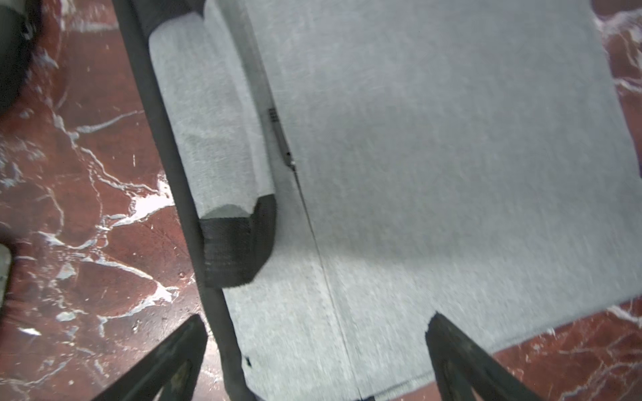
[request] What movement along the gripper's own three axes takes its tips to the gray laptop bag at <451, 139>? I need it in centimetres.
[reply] Right 9.0 cm, up 5.3 cm and forward 9.0 cm.
